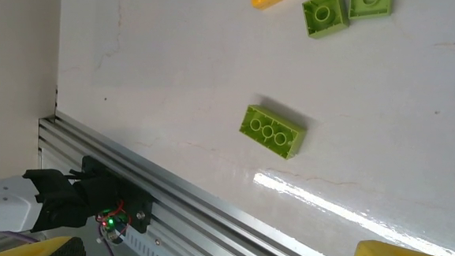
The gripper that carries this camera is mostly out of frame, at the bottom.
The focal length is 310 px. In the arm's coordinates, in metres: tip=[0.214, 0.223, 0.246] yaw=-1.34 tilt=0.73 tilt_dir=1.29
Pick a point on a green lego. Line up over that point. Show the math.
Green lego: at (266, 128)
Going straight down, the gripper lands at: (378, 152)
Offset right in the picture: about -0.105 m
Offset up in the picture: about 0.017 m
Picture right, in the arm's axes = (cos(yaw), sin(yaw)) = (cos(-1.34), sin(-1.34)) = (0.229, -0.973)
Picture up, in the arm's axes = (-sin(yaw), cos(yaw)) = (0.973, 0.229)
Move = offset right * picture right + offset up * picture up = -0.105 * (0.229, -0.973) + 0.017 * (0.973, 0.229) = (-0.008, 0.106) m
New position = tip + move = (0.214, 0.223) + (-0.008, 0.106) = (0.206, 0.329) m
Length of the move = sqrt((-0.008)^2 + 0.106^2) = 0.106 m
Already lined up (within 0.02 m)? 0.106 >= 0.02, so no
